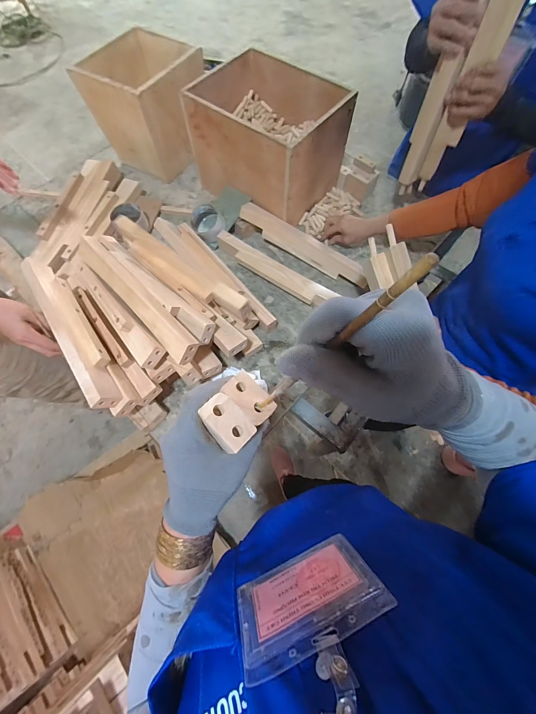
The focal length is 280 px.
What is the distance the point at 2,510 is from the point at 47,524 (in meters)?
0.279

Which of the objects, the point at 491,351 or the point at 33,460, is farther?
the point at 33,460

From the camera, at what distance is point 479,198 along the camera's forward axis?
0.548 metres

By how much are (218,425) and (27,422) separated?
1.649 m

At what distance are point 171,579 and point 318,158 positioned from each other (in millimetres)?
840

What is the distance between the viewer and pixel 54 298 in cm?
55.6

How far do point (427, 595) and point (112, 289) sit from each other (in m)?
0.642

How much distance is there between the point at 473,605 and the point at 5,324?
2.355ft

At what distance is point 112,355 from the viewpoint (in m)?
0.553

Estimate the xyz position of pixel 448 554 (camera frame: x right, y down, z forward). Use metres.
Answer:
(0.141, 0.154, 0.220)

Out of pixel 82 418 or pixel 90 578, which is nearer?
pixel 90 578

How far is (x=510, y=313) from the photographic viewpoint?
415 mm

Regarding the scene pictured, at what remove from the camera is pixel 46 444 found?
136.7 cm

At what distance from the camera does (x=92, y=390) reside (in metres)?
0.475

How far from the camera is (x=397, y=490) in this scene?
1.298 metres

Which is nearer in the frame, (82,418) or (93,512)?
(93,512)

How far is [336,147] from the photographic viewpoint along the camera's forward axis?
730mm

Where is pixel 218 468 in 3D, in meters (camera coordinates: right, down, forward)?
(-0.043, 0.097, 0.247)

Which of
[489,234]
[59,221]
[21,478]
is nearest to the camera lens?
[489,234]

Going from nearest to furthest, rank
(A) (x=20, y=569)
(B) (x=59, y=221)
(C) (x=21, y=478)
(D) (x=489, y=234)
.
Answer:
(D) (x=489, y=234) < (B) (x=59, y=221) < (A) (x=20, y=569) < (C) (x=21, y=478)

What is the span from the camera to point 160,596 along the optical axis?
264 millimetres

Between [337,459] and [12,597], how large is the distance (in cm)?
127.1

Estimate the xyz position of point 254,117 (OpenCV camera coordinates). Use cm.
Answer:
(-3.9, -69.1, 81.3)
